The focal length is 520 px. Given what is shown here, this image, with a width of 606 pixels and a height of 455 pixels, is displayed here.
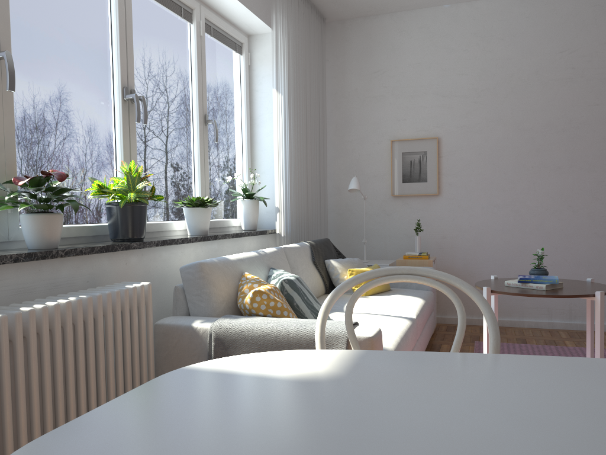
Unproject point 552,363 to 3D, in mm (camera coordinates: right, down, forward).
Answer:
(447, 227, 941)

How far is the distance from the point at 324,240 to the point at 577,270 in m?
2.23

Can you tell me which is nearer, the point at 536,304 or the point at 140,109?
the point at 140,109

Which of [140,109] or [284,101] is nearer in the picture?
[140,109]

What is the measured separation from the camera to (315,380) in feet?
2.86

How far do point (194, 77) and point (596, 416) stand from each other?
3.14 meters

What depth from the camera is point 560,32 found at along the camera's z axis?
14.6 ft

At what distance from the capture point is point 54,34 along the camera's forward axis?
2.30 metres

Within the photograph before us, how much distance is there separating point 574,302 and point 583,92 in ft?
5.86

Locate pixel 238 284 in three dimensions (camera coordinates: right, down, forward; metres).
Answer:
(-0.31, 0.23, 2.56)

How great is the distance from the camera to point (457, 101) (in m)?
4.76

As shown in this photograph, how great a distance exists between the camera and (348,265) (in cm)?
389

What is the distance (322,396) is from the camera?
2.61ft

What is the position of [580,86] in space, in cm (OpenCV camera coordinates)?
(234, -127, 443)

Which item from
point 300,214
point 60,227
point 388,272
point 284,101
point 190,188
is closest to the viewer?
point 388,272

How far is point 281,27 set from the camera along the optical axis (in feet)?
12.8

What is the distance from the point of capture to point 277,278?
2.72 metres

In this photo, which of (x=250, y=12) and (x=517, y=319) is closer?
(x=250, y=12)

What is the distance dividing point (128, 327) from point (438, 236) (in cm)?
346

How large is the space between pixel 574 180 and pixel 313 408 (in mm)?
4444

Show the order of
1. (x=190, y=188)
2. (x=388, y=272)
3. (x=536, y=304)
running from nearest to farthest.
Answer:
(x=388, y=272) < (x=190, y=188) < (x=536, y=304)

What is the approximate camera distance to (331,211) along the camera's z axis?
5.20 m

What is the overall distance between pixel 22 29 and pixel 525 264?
4139 mm
